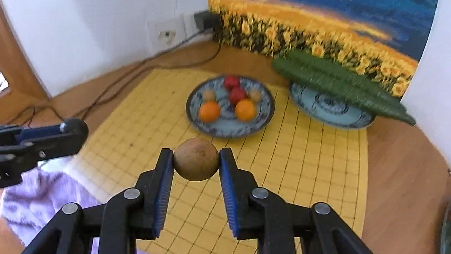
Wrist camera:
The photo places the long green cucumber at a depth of 28.7 centimetres.
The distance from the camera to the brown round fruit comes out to 10.7 centimetres.
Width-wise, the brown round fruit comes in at 2.5 centimetres.
